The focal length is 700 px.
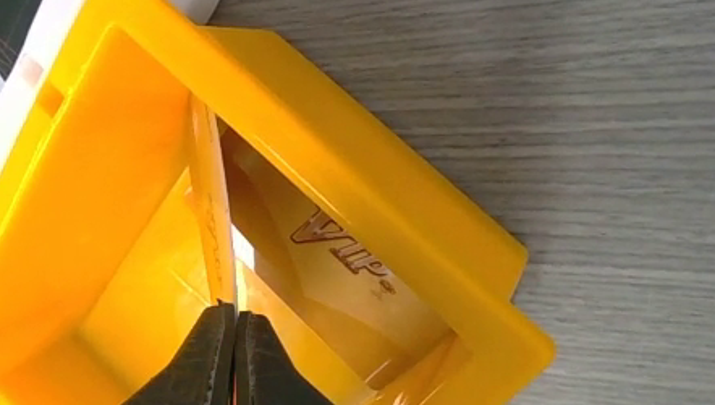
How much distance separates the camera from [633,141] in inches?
7.62

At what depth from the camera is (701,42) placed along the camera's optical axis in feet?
0.61

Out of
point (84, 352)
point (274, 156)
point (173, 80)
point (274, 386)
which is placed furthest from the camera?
point (84, 352)

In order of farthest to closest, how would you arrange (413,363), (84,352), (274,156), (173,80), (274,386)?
(84,352) > (413,363) > (173,80) > (274,156) > (274,386)

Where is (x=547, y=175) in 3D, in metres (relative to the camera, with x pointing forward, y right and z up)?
(0.201, 0.050, 0.007)

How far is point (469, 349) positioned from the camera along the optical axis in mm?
142

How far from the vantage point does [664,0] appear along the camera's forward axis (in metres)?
0.19

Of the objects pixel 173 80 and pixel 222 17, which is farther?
pixel 222 17

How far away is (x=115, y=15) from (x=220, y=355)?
80 millimetres

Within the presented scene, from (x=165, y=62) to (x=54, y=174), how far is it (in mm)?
49

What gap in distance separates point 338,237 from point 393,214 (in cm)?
7.4

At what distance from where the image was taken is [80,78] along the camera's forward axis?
15.2 centimetres

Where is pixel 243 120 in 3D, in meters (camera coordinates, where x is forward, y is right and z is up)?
(0.143, -0.024, 0.017)

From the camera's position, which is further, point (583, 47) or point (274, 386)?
point (583, 47)

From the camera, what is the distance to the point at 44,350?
245mm

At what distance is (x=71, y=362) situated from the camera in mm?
252

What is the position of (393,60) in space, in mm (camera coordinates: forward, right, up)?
(209, 9, 41)

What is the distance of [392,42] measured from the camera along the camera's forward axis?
20.9cm

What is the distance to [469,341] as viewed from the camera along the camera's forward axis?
0.463 ft

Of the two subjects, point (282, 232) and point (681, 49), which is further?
point (282, 232)

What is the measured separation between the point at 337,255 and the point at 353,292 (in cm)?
1.3

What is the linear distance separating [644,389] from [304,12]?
145mm

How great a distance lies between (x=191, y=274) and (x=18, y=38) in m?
0.10
